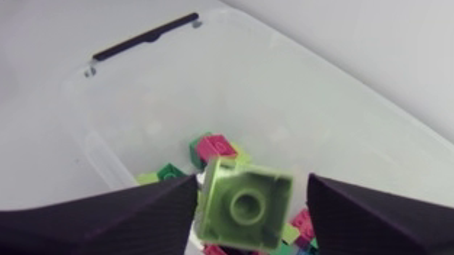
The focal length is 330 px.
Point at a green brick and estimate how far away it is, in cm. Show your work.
Position in the image: (245, 190)
Edges: (204, 197), (285, 213)
Size in the image = √((285 - 204)² + (213 - 197)²) = 83 px
Real size ≈ 3.1 cm
Depth = focal length · real size / size in the image = 330 · 3.1 / 83 = 12.3 cm
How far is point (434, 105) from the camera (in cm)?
48.0
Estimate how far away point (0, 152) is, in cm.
34.6
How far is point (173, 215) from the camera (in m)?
0.096
